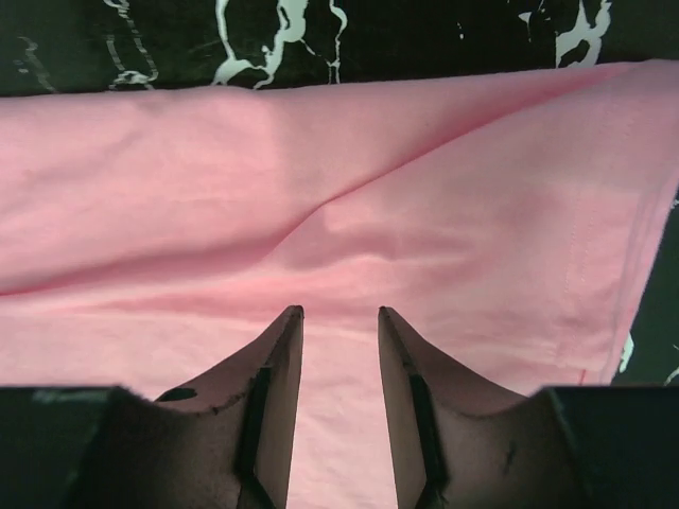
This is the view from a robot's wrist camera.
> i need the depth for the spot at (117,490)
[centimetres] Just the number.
3.5
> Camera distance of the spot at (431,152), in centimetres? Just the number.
17.1
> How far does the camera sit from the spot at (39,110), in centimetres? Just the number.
18.9
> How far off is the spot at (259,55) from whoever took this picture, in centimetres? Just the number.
16.5
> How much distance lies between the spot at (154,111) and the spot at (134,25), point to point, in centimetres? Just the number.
3.3
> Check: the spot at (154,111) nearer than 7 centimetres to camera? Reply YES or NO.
NO.
